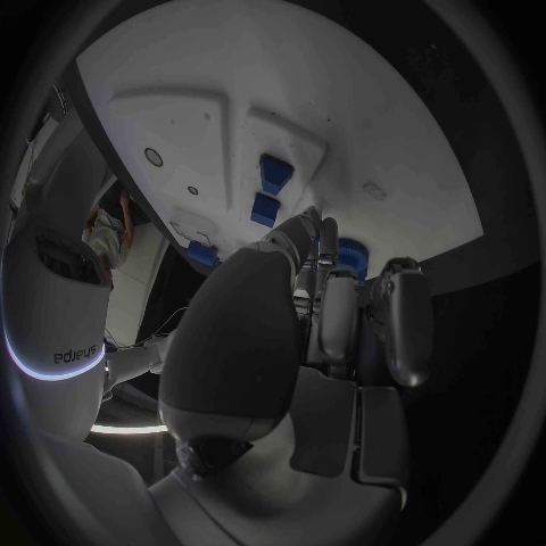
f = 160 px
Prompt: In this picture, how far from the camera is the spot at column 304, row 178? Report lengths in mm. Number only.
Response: 102

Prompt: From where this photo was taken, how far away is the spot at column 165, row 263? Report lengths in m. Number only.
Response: 1.263

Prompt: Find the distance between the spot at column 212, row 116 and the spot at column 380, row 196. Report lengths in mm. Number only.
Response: 129

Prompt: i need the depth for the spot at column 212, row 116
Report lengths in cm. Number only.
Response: 7.3

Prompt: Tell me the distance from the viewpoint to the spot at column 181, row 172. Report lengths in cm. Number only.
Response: 12.0

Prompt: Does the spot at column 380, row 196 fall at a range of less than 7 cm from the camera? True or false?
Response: False

